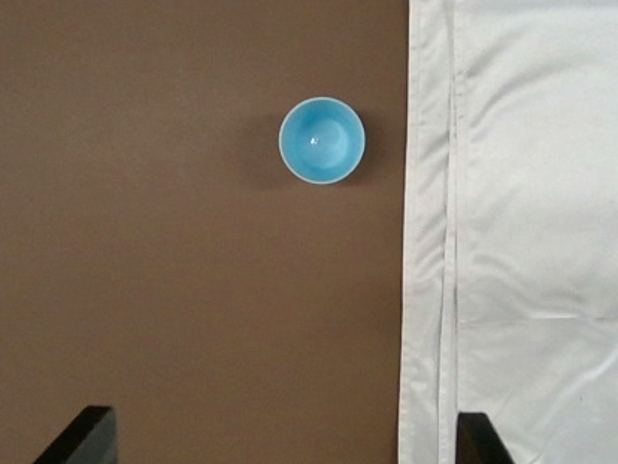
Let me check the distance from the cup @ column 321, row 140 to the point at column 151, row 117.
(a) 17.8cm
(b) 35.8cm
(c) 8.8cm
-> (a) 17.8cm
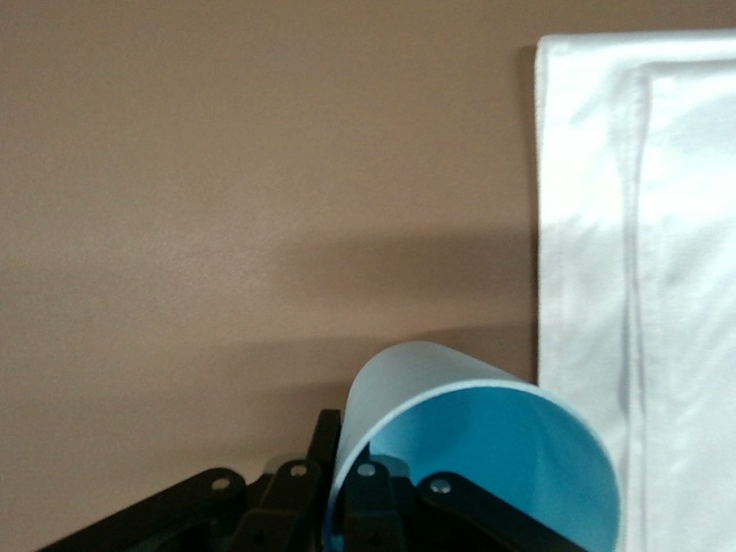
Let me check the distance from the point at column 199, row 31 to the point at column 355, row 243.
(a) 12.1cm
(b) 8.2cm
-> (a) 12.1cm
